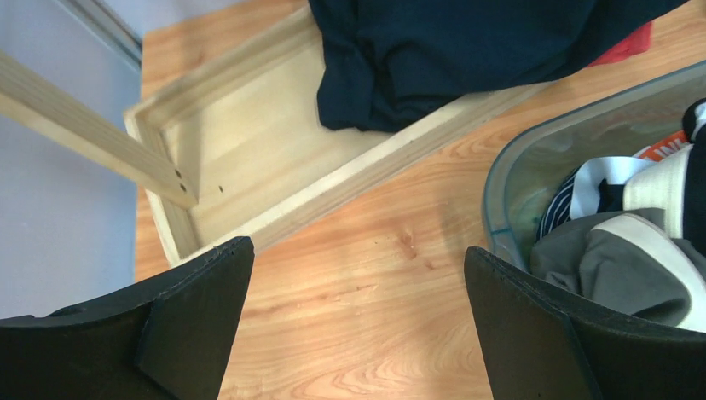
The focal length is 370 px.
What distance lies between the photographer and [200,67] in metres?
0.465

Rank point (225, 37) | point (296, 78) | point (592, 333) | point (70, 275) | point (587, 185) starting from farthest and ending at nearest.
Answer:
point (225, 37)
point (296, 78)
point (70, 275)
point (587, 185)
point (592, 333)

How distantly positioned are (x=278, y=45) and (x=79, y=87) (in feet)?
0.844

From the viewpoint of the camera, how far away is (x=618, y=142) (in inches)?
14.47

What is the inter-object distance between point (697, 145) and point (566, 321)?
27.8cm

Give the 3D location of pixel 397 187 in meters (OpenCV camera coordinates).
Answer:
(0.049, -0.014, 0.406)

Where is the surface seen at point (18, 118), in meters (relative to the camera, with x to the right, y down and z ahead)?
(-0.234, -0.056, 0.259)

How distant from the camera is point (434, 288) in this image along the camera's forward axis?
361 mm

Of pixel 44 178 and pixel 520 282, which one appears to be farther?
pixel 44 178

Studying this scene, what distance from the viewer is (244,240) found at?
5.59 inches

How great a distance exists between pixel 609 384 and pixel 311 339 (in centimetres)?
33.7

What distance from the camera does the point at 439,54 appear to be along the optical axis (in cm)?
32.6

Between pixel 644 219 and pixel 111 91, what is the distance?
0.631 metres

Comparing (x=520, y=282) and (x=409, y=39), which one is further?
(x=409, y=39)

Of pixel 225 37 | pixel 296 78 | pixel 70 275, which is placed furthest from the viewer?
pixel 225 37

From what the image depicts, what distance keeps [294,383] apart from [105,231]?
0.291 metres

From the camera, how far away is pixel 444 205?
38.8 cm

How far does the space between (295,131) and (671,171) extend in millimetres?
362

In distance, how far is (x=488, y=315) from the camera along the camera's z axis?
0.391 ft

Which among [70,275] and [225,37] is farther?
[225,37]

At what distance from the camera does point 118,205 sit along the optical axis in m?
0.470

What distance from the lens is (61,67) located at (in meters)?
0.453

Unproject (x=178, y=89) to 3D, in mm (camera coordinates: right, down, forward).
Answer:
(-218, -138, 464)
